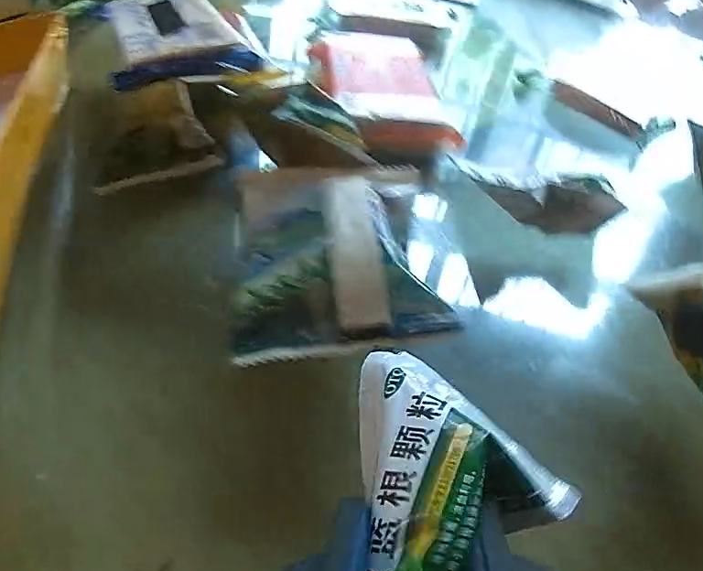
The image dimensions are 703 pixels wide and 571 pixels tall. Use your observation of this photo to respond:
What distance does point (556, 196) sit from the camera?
0.724 ft

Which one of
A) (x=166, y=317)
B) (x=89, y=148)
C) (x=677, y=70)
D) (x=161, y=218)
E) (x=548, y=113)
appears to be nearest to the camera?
(x=166, y=317)

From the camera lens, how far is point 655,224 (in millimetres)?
297

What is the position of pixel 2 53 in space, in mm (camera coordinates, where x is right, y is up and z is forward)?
(-209, 144, 270)

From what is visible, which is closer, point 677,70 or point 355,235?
point 355,235

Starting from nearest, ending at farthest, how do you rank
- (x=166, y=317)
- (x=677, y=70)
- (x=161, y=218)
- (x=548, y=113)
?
1. (x=166, y=317)
2. (x=161, y=218)
3. (x=548, y=113)
4. (x=677, y=70)

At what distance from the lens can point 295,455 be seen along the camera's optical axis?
180mm

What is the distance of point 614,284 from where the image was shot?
256mm

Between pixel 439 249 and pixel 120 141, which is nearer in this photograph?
pixel 120 141

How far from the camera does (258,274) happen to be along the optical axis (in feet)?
0.60

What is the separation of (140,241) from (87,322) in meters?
0.04

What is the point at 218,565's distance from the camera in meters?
0.15

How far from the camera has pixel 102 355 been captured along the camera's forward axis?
0.19 meters

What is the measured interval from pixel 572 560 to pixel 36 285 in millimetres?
223

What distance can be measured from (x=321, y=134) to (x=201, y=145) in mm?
51

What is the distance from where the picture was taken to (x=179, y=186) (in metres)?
0.24

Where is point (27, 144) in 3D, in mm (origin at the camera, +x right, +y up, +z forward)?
(-130, 60, 194)

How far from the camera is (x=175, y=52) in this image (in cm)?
24.2

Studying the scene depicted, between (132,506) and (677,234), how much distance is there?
31.3cm

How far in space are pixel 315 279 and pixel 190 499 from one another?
0.08m

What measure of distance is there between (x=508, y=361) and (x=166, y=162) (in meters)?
0.16

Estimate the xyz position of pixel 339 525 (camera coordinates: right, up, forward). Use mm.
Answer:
(-3, -45, 99)
